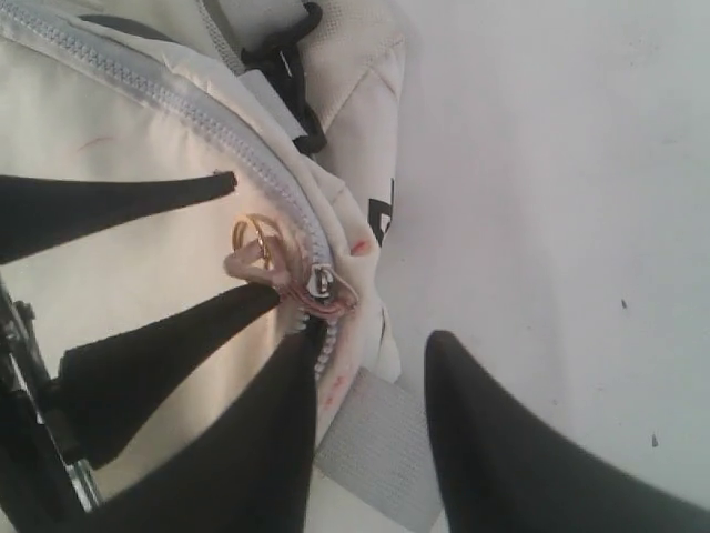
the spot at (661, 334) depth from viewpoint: 22.2cm.
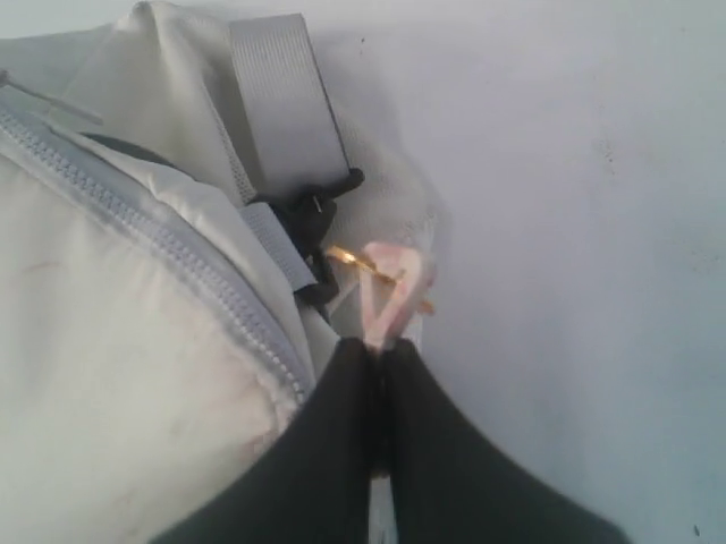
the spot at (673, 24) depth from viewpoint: 26.9cm.
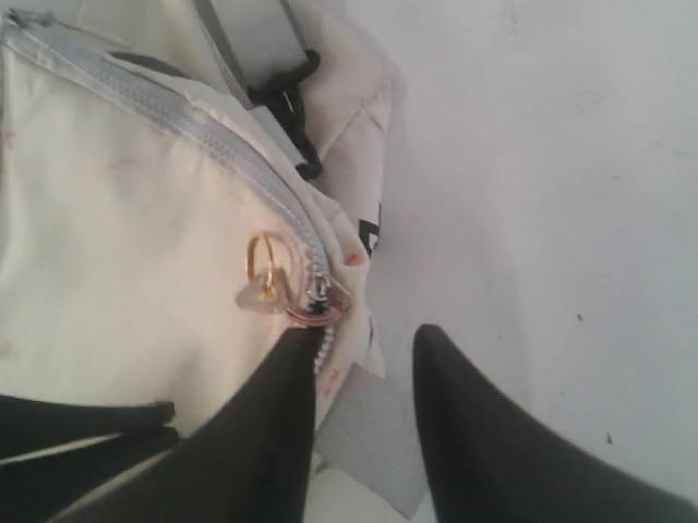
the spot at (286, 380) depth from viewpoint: 9.3cm.
